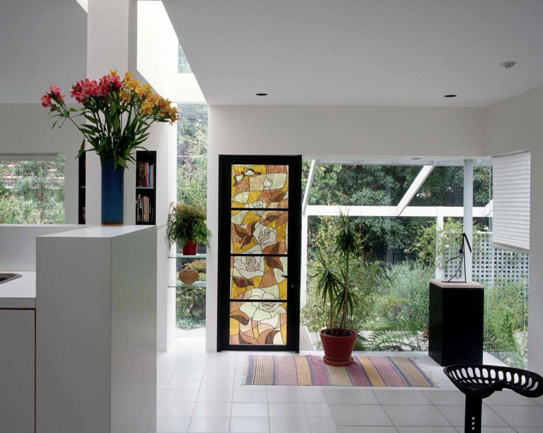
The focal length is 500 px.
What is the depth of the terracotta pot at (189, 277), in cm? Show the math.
Edge pixels: (178, 276), (199, 276)
Physical size ≈ 22.0 cm
Size in pixels = 199 - 178 = 21 px
Distance from the camera = focal length * physical size / size in pixels = 500 * 22.0 / 21 = 523.8 cm
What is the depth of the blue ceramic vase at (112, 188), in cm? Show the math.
Edge pixels: (112, 159), (112, 224)
Physical size ≈ 26.4 cm
Size in pixels = 224 - 159 = 65 px
Distance from the camera = focal length * physical size / size in pixels = 500 * 26.4 / 65 = 203.1 cm
